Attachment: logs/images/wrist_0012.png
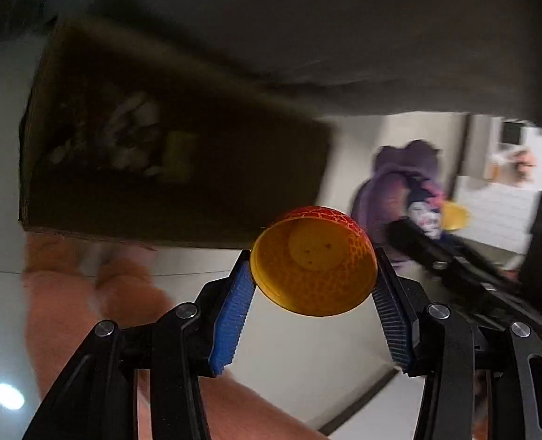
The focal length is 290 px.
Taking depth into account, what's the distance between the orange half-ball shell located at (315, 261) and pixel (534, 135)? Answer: approximately 2.7m
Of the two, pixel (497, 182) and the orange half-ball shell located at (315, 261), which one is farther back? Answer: pixel (497, 182)
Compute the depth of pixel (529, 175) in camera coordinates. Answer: approximately 1.6m
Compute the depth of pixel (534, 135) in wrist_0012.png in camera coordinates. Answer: approximately 1.6m
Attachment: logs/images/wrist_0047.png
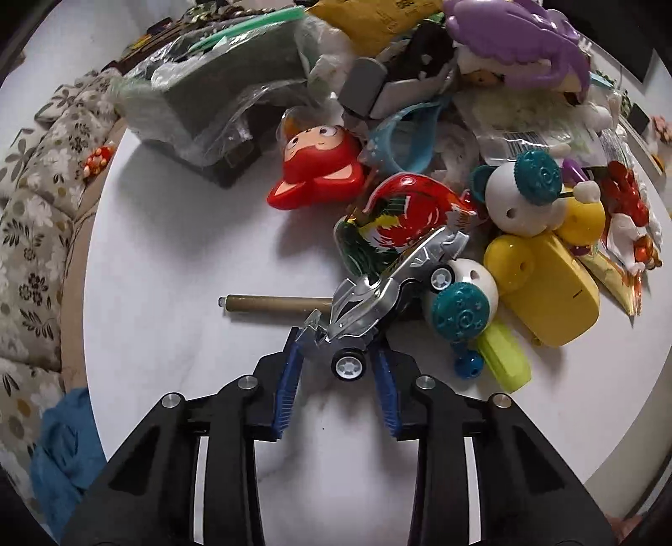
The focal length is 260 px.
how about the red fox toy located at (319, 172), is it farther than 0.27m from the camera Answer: no
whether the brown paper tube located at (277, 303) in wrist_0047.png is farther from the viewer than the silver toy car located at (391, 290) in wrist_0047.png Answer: yes
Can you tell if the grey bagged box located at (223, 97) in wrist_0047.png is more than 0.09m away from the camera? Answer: yes
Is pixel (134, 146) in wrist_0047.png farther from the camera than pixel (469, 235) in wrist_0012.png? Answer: no
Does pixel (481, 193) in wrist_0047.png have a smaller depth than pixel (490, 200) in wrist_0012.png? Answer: yes
